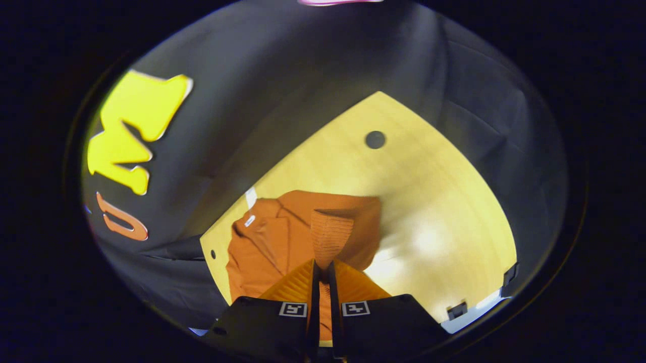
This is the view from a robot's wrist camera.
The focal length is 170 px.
Input: What's the depth to pixel <191, 153>? Round it. Tell me briefly.
Output: About 25 cm from the camera.
Input: quick q: pixel <358, 88> under 20 cm from the cam? Reply YES or NO.
Output: NO
Input: Depth to pixel <267, 187>, please. Round it. Tell me briefly.
Output: That's 51 cm.
Input: Estimate the camera's range to pixel <337, 102>. Round it. Tell me briefly.
Output: Maybe 38 cm.
Input: How far into the scene is pixel <320, 142>, counting from the camera? Round it. Tell me briefly.
Output: The depth is 46 cm.
Input: In this picture, how far from the camera is pixel <295, 173>? Round it. Tell me briefly.
Output: Approximately 47 cm.
Input: I'm wondering how far pixel <291, 162> is from pixel <320, 142>. Round it. Tell me briefly.
Output: 11 cm or so.
